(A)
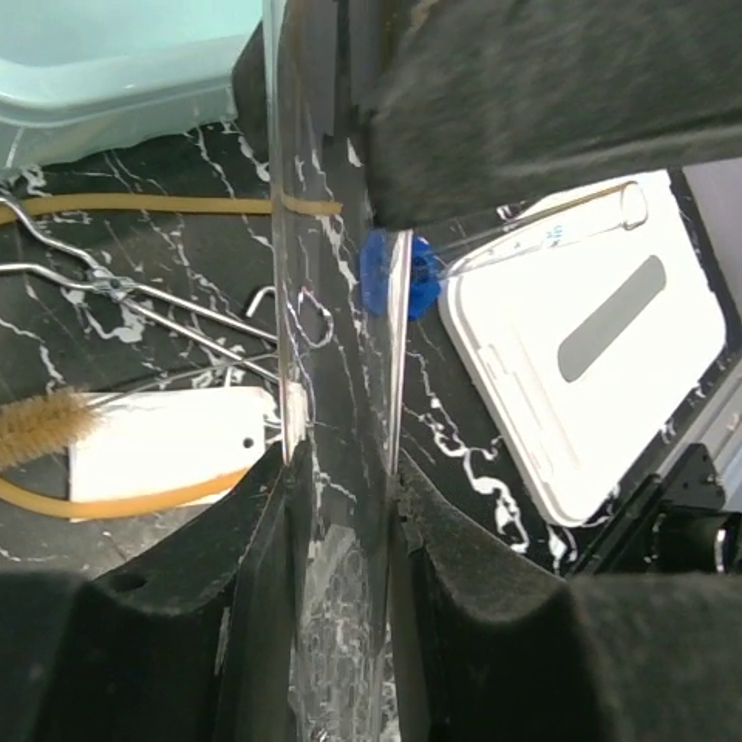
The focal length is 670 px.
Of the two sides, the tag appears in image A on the left.
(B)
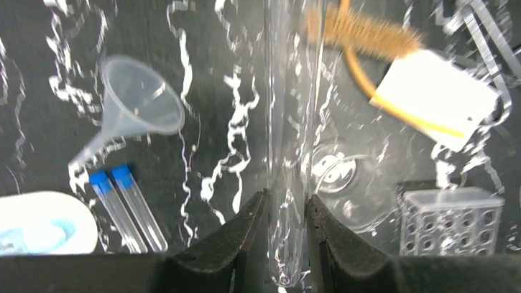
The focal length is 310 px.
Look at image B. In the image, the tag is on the right.
